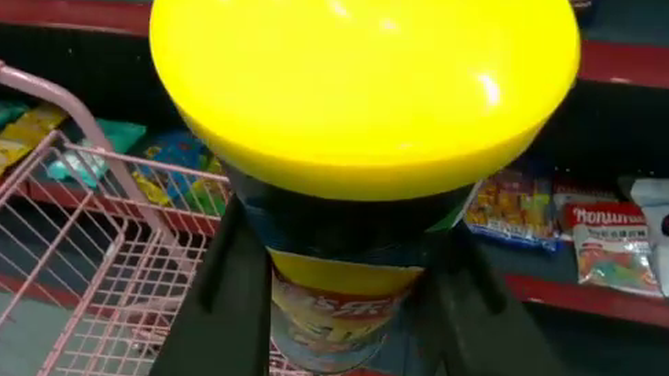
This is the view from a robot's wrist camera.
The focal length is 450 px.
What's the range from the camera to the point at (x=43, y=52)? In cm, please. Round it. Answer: ~105 centimetres
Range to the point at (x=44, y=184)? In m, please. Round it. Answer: ~0.93 metres
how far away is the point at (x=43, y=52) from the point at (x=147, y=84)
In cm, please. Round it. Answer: ~28 centimetres
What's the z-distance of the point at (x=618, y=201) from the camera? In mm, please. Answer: ~881 millimetres
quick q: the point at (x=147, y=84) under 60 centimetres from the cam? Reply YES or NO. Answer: NO
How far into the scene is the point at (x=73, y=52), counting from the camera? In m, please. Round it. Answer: ~1.03 metres
